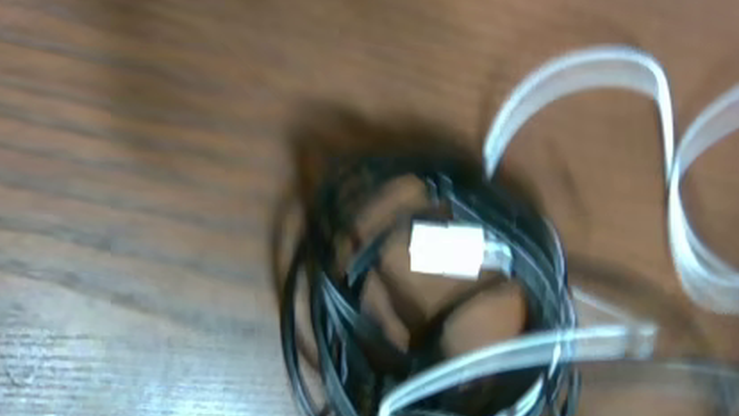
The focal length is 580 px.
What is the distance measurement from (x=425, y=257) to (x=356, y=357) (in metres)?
0.046

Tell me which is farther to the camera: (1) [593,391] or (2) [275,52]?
(1) [593,391]

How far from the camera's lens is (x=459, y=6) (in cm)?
20.9

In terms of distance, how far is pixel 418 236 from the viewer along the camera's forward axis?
219 mm

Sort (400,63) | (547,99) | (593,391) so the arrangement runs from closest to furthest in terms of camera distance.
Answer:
(400,63)
(547,99)
(593,391)

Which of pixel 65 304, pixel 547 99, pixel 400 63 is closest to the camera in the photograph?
pixel 65 304

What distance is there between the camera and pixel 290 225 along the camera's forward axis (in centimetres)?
20.1

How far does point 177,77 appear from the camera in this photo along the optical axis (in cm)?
18.1

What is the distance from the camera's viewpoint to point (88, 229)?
179 millimetres

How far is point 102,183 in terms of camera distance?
0.584 feet

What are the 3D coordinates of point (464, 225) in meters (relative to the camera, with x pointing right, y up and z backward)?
(0.036, -0.007, -0.224)

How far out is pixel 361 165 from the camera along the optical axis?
20.6 cm

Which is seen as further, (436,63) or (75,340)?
(436,63)

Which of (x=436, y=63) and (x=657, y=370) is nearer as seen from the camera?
(x=436, y=63)

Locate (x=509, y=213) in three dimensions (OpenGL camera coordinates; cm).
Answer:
(5.4, -0.3, -23.0)

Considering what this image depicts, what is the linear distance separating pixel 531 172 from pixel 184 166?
0.130 m

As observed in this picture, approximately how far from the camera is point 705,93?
0.254 metres

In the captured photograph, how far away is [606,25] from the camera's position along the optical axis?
231mm

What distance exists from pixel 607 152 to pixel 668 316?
0.292 ft

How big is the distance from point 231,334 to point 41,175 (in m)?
0.080

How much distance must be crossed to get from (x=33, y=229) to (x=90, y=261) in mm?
19

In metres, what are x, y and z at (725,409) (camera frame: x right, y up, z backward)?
(0.183, -0.104, -0.297)
